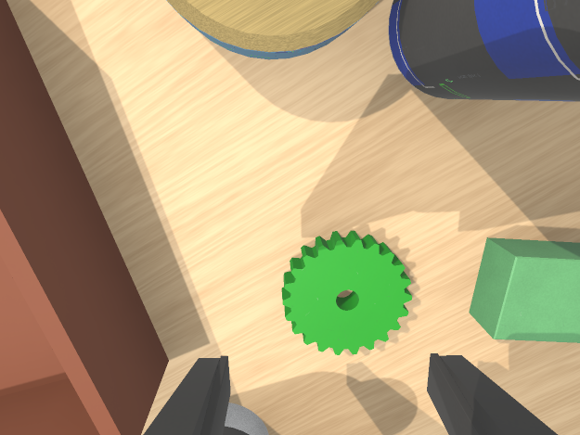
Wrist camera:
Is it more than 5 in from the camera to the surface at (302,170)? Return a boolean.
true
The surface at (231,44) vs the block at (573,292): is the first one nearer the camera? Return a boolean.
true
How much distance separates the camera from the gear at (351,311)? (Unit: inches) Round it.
7 in
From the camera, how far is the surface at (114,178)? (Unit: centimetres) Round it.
16 cm
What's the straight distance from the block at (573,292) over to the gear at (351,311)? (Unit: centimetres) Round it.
9 cm
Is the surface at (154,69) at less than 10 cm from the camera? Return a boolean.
false
